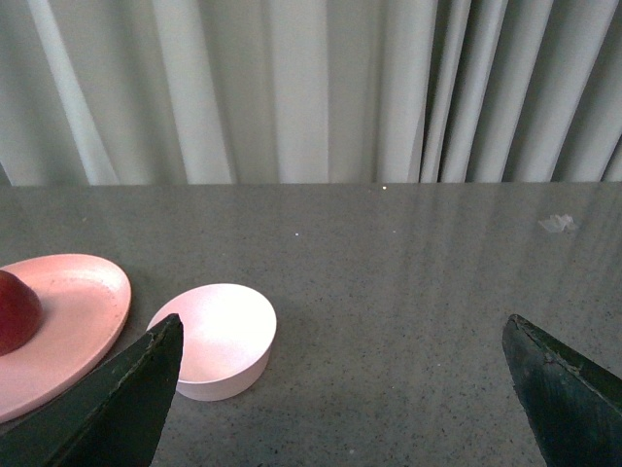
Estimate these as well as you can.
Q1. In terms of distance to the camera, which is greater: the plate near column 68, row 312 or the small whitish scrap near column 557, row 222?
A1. The small whitish scrap.

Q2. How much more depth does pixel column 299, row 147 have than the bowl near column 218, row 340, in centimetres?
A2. 28.3cm.

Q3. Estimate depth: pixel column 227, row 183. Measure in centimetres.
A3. 73.0cm.

